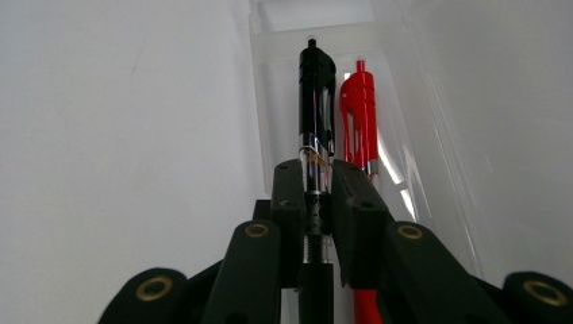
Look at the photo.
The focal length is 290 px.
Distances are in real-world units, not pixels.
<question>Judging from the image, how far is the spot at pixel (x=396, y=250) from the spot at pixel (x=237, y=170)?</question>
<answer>3.4 inches</answer>
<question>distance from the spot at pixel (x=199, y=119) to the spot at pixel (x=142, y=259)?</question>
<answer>2.7 inches</answer>
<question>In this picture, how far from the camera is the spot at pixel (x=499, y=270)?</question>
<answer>4.7 inches</answer>
